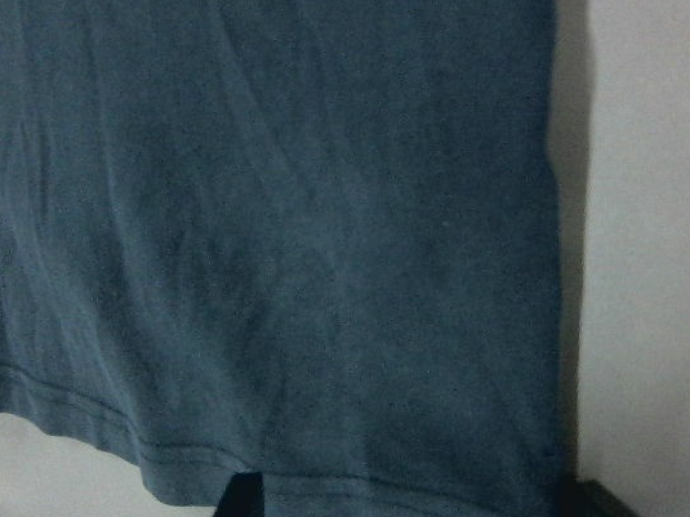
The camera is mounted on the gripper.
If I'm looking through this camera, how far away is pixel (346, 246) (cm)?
14.8 centimeters

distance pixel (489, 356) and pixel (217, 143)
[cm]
8.8 centimeters

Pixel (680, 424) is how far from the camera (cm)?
12.0 centimeters

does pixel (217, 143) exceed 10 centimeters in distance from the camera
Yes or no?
yes

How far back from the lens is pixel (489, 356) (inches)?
5.3 inches

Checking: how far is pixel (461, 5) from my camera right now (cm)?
12.3 centimeters

